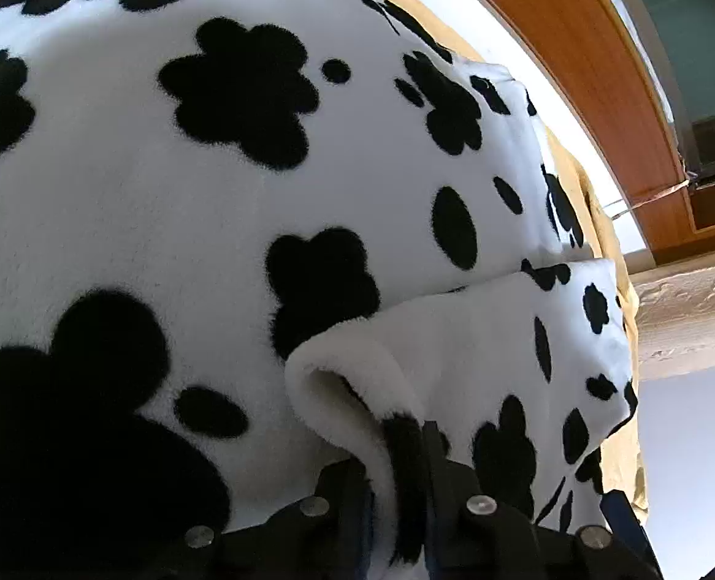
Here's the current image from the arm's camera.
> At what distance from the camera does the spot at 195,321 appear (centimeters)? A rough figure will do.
10
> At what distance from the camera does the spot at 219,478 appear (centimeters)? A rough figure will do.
9
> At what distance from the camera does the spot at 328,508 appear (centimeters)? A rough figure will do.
7
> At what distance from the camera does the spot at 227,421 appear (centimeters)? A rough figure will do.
9
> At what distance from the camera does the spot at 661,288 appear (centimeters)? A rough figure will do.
63
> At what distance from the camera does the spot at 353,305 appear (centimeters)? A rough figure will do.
13
